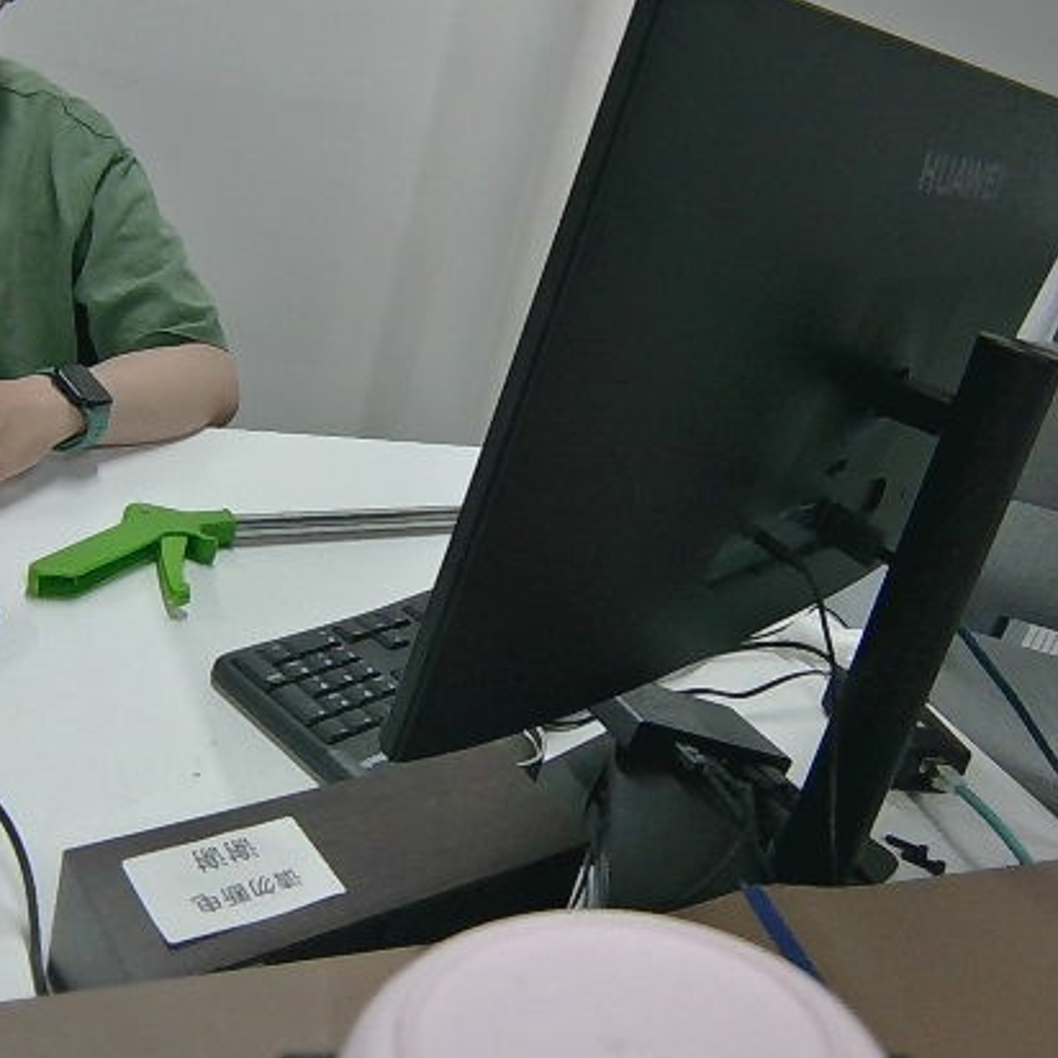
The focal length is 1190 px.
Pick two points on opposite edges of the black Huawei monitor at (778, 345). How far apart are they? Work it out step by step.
True size ≈ 31.2 cm
Opposite edges: (661, 677), (888, 35)
Apparent size = √((888 − 661)² + (677 − 35)²) = 681 px
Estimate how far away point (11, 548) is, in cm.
79.9
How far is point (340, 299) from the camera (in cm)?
238.3
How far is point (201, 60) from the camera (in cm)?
209.2
